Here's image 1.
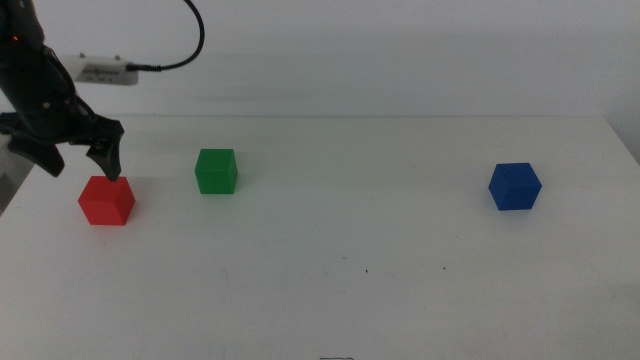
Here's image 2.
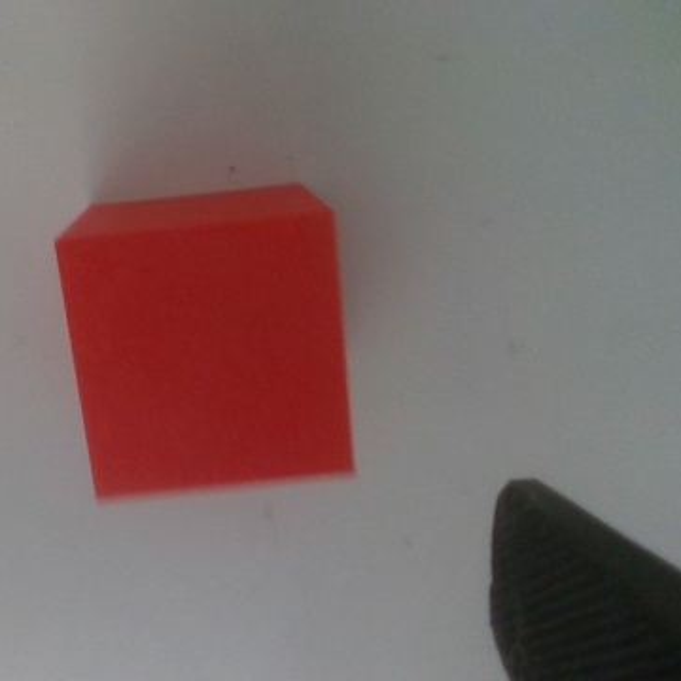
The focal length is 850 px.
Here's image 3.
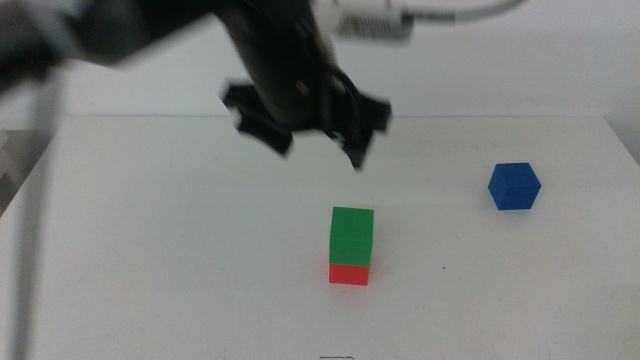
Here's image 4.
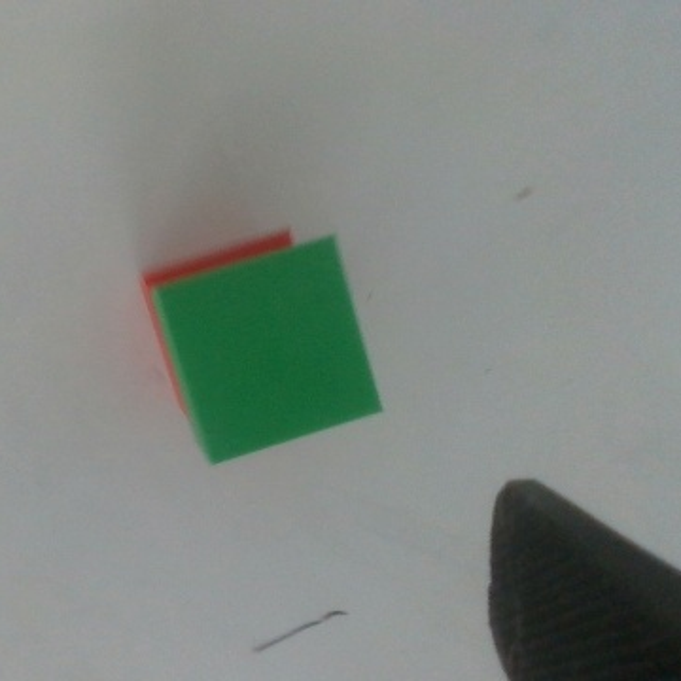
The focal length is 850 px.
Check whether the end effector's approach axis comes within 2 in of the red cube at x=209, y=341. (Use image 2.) yes
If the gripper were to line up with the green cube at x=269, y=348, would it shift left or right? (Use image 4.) right
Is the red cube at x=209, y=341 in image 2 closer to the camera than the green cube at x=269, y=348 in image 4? yes
